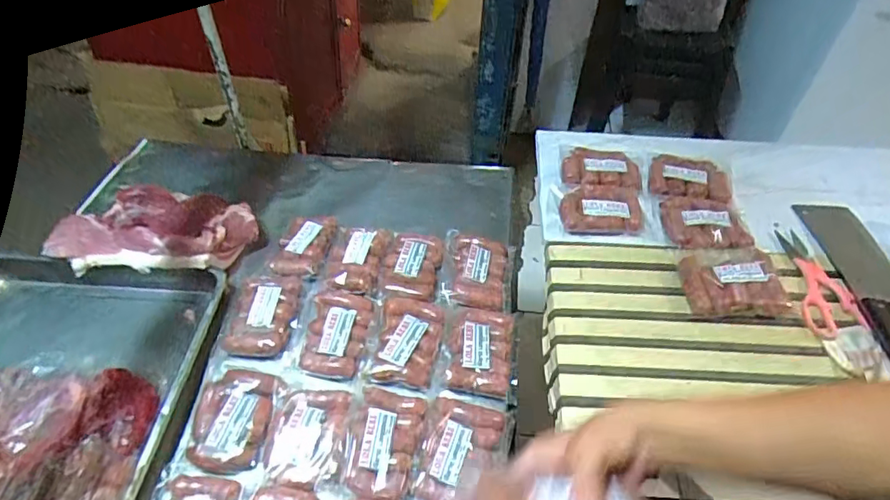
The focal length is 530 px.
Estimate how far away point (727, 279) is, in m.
0.728
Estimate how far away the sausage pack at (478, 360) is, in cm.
74.6
